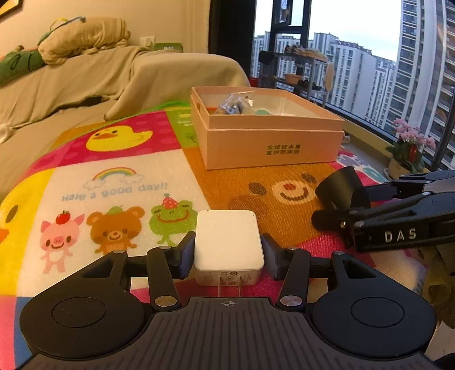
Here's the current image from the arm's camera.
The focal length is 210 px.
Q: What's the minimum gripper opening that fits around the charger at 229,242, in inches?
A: Approx. 1.5 inches.
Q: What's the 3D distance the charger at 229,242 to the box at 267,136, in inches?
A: Approx. 6.3 inches.
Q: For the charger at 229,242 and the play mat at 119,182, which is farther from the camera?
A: The play mat.
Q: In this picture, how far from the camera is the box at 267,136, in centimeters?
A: Approx. 24.5 centimeters.
